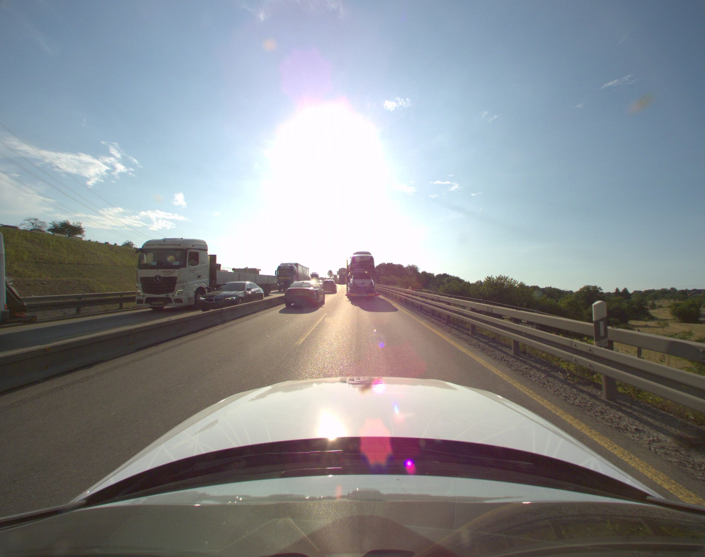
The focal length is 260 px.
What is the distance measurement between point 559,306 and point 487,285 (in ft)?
39.9

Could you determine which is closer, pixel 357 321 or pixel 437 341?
pixel 437 341

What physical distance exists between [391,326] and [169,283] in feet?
37.1

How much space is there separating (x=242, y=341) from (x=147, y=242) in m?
10.5

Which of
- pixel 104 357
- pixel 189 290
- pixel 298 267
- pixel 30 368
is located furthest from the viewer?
pixel 298 267

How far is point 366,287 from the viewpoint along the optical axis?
1956 cm

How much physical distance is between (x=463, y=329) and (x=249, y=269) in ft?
65.9

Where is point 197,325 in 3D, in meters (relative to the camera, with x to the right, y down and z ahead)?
(-4.83, 1.44, 7.98)

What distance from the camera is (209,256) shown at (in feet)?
50.8

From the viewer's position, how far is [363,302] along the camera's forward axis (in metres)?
18.0

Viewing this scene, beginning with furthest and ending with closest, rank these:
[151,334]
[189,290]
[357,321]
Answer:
[189,290] → [357,321] → [151,334]

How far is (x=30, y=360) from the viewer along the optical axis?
13.0ft

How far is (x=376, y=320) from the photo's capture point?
9.79 metres

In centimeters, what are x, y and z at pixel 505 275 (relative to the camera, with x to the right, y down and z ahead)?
(3185, -27, 5666)

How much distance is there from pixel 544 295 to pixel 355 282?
54214 mm

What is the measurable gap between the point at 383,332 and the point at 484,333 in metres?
3.22

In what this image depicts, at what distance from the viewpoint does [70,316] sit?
10850mm

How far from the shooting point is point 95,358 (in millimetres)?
4813

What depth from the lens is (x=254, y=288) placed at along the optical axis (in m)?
14.2

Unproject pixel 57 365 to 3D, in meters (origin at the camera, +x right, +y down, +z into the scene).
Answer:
(-4.86, 1.41, 4.28)

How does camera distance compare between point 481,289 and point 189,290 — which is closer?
point 189,290

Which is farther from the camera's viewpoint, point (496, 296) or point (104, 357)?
point (496, 296)

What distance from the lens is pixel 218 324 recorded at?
8.99 metres
